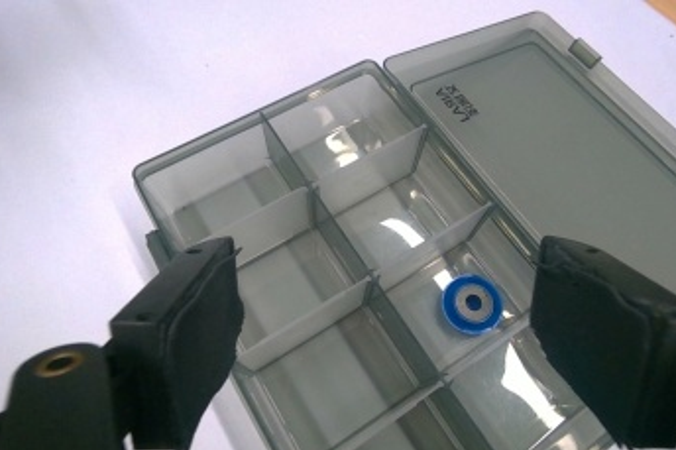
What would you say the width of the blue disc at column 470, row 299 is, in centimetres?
2.8 centimetres
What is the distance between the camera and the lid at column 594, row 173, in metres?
0.235 metres
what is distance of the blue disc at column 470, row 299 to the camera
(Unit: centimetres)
20.3 centimetres
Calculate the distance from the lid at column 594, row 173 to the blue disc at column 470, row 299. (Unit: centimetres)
10.7 centimetres
